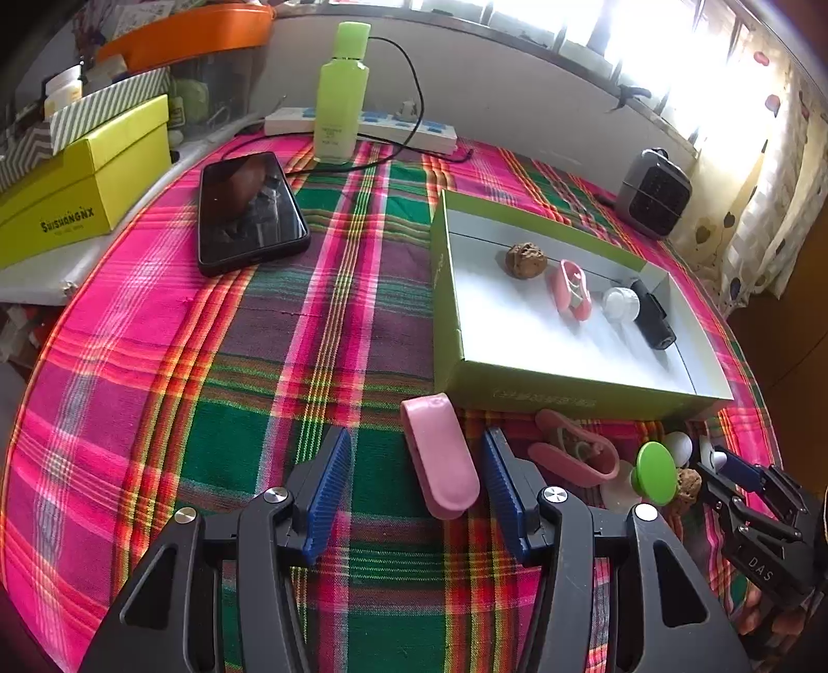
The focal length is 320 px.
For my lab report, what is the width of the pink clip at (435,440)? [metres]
0.020 metres
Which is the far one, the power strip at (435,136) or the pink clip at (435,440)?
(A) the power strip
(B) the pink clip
A
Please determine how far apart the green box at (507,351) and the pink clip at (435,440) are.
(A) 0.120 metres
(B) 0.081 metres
B
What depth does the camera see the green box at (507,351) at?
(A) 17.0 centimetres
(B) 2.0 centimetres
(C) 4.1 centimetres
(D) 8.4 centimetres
A
